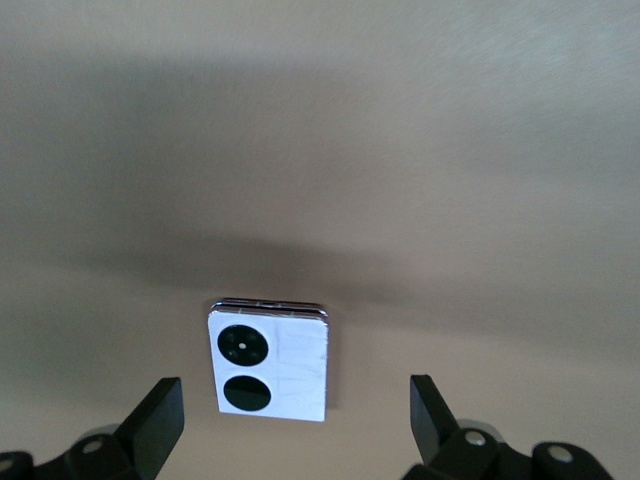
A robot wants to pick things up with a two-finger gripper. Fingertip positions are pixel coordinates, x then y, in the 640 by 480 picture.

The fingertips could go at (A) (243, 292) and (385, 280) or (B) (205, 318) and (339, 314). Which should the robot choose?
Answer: B

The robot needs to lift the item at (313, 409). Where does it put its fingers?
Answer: [[207, 351], [342, 362]]

